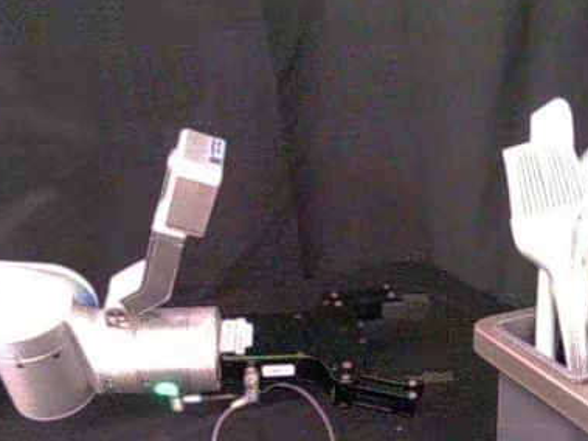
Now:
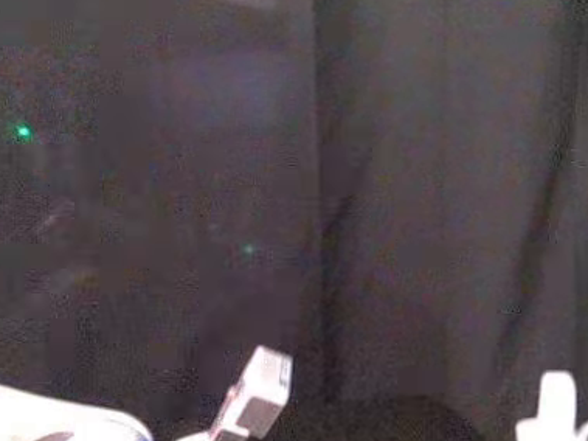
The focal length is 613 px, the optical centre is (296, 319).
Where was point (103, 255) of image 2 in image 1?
[35, 136]
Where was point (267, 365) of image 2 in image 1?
[195, 143]
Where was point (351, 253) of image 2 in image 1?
[312, 107]
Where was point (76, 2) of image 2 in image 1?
out of view
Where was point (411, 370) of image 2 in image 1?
[394, 234]
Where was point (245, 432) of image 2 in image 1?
[181, 234]
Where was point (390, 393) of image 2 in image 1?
[374, 262]
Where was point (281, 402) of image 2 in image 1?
[214, 182]
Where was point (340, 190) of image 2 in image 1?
[290, 32]
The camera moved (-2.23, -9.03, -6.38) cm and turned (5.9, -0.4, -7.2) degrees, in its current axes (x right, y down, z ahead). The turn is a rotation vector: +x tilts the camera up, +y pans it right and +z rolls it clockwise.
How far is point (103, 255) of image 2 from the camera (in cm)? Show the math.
Same point in image 1: (35, 136)
Lens distortion: small
With the camera's turn undone = (35, 136) rotated by (-5.9, 0.4, 7.2) degrees = (67, 173)
Shift in y = 173 − 255 = -82 px
Pixels from centre = 173 − 319 = -146 px
Depth = (focal length × move down − pixels from centre × move ahead) ÷ shift = (613 × (-9.03) − (-146) × (-6.38)) ÷ (-82) = (-5535.39 − 931.48) ÷ (-82) = -6466.87 ÷ (-82) = 78.9 cm
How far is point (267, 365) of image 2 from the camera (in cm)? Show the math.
Same point in image 1: (195, 143)
Lens distortion: small
With the camera's turn undone = (195, 143) rotated by (-5.9, 0.4, 7.2) degrees = (220, 199)
Shift in y = 199 − 365 = -166 px
Pixels from centre = 199 − 319 = -120 px
Depth = (focal length × move down − pixels from centre × move ahead) ÷ shift = (613 × (-9.03) − (-120) × (-6.38)) ÷ (-166) = (-5535.39 − 765.6) ÷ (-166) = -6300.99 ÷ (-166) = 38.0 cm
